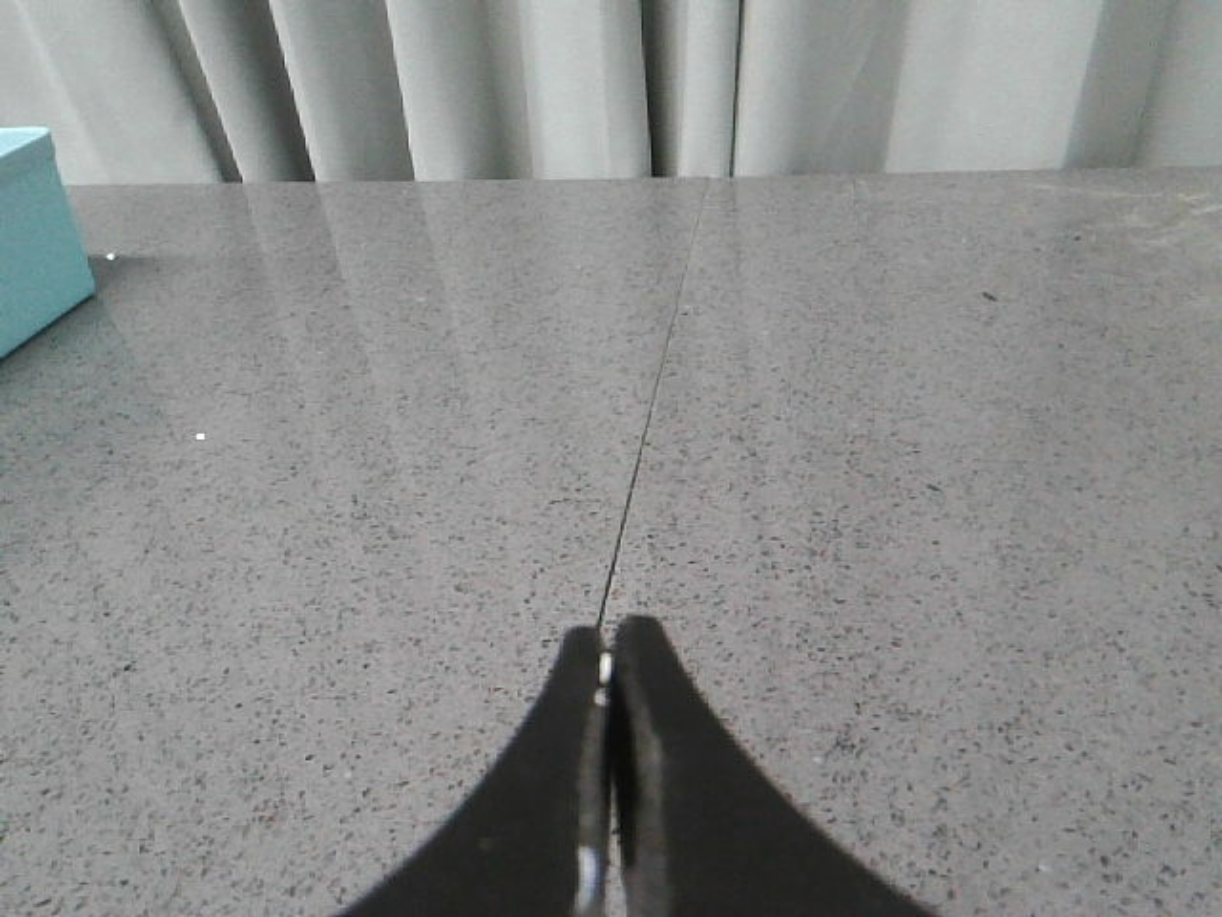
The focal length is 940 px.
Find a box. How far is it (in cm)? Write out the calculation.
Pixel: (44, 268)
Edge pixels: (47, 130), (47, 323)
Apparent size = 323 - 130 = 193 px
Actual size ≈ 11.0 cm
Distance from the camera = focal length · actual size / apparent size = 940 · 11.0 / 193 = 53.6 cm
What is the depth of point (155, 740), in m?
0.309
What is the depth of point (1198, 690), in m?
0.293
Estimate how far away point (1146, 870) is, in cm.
24.9
